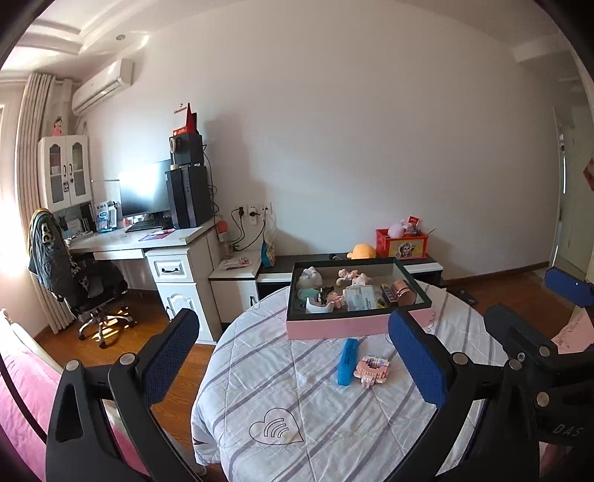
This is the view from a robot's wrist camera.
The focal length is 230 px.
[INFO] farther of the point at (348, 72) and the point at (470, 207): the point at (470, 207)
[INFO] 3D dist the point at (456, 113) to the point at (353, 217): 1.28m
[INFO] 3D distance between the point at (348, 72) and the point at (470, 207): 1.45m
